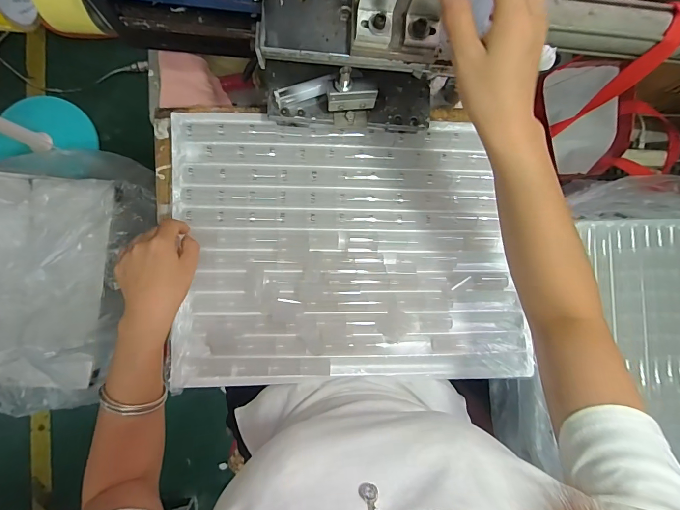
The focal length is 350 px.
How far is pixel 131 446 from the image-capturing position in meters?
0.341

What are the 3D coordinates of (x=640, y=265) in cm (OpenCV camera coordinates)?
(51.5, 1.8, 60.5)

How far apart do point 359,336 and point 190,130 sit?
0.330 metres

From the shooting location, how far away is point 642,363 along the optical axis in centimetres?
61.2

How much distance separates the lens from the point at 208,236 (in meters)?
0.433

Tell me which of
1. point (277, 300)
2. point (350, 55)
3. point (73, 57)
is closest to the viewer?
point (350, 55)

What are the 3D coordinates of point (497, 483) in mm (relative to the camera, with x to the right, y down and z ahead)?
(94, 136, 210)

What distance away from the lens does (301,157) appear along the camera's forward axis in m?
0.446

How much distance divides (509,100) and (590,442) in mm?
242

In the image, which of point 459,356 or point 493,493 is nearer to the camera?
point 493,493

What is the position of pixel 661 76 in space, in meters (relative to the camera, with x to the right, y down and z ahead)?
(0.599, -0.333, 0.657)

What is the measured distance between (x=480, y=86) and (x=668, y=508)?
281 millimetres

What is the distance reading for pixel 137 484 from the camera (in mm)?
341

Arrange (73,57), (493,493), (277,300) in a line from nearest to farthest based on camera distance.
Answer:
(493,493)
(277,300)
(73,57)

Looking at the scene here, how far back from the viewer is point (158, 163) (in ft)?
1.457

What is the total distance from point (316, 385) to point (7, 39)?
131.5 cm

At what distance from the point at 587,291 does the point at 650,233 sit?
0.467 meters

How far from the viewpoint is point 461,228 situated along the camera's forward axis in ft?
1.548

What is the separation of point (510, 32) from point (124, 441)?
0.469 m

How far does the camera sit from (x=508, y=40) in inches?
9.28

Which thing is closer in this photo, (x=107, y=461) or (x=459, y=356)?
(x=107, y=461)

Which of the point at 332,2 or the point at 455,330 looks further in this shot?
the point at 455,330

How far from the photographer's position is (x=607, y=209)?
617 mm
